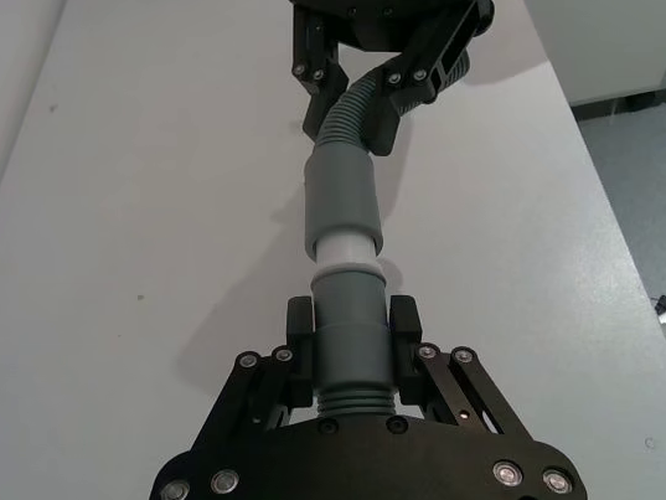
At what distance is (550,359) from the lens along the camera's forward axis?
0.890 feet

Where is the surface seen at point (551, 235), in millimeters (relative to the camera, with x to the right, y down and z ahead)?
(146, -10, 324)

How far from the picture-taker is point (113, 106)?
0.47m

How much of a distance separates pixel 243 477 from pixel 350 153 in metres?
0.12

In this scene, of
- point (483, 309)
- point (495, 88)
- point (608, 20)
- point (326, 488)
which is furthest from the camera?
point (608, 20)

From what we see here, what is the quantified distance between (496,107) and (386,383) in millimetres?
334

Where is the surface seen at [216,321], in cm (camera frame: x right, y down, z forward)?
(-7.4, 4.5, 30.8)

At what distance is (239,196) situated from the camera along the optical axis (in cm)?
37.9

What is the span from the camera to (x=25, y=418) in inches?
10.89

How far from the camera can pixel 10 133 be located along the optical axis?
46.6 cm

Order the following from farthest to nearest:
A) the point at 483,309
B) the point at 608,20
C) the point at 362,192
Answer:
the point at 608,20 > the point at 483,309 > the point at 362,192

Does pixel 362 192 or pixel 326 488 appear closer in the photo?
pixel 326 488

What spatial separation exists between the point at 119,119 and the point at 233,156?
0.13 metres

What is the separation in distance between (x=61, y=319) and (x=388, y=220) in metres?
0.23

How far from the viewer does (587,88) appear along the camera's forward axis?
1.22m

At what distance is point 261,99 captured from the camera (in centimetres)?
45.6

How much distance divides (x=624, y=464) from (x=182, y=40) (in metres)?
0.55

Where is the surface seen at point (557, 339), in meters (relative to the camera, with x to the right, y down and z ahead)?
(0.129, 0.051, 0.278)

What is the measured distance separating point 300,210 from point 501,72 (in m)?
0.23

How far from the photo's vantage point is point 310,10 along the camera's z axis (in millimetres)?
218

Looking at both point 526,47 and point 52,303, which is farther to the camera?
point 526,47

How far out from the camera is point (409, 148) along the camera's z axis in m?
0.39

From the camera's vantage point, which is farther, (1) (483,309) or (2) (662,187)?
(2) (662,187)
